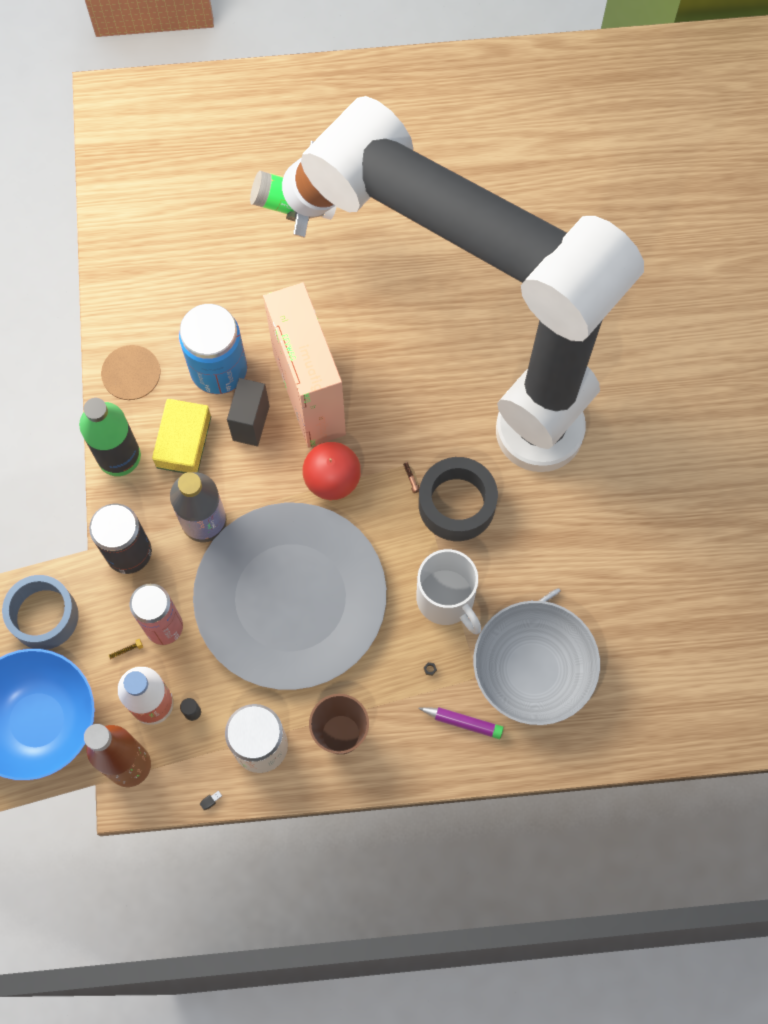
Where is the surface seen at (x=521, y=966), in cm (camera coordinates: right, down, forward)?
(24.3, 80.3, 259.4)

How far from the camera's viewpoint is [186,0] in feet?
10.191

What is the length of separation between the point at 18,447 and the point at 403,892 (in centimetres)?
114.1

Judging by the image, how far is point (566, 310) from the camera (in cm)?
163.0

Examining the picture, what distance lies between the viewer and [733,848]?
2.657 m

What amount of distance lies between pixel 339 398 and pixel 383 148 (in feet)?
1.182

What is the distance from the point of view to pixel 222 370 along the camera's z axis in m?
2.061

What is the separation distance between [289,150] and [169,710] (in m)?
0.887

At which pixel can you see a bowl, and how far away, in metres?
(41, 713), 1.992 metres

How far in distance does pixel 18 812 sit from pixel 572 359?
1463 millimetres

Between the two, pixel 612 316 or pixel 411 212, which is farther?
pixel 612 316

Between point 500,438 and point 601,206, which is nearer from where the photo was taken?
point 500,438

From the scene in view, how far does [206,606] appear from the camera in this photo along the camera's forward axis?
6.644 feet

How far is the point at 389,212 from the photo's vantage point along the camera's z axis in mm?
2234

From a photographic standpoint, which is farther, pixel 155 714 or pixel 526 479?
pixel 526 479

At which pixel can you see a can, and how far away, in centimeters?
(156,614), 190.0 centimeters

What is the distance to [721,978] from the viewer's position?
8.488 feet

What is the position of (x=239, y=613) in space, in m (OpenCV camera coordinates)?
(-0.200, 0.141, 2.034)

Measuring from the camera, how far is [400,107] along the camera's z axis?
229.1cm
